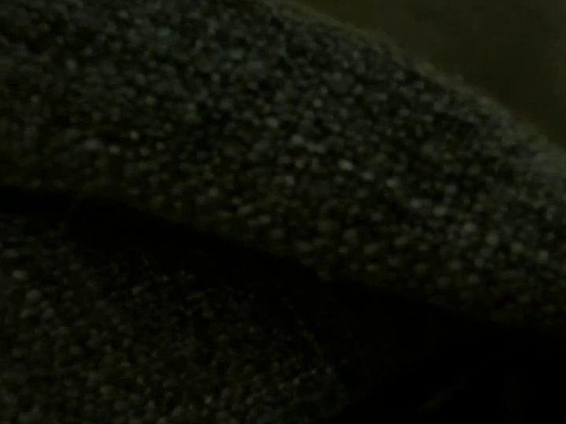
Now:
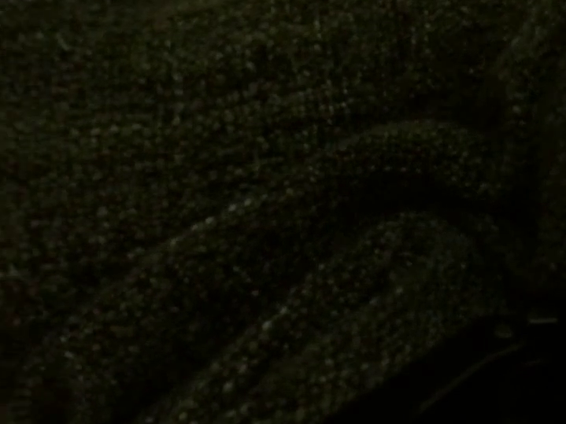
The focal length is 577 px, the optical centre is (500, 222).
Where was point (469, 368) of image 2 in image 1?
on the gripper
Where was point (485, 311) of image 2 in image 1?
moved
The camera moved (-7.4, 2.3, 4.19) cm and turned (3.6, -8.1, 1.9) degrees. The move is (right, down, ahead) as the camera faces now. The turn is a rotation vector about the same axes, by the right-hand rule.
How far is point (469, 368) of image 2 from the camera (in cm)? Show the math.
In image 1: it moves with the camera, so can't triangulate
Depth ≈ 10.8 cm
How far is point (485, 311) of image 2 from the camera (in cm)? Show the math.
In image 1: it moved, so can't triangulate
Depth ≈ 12.9 cm
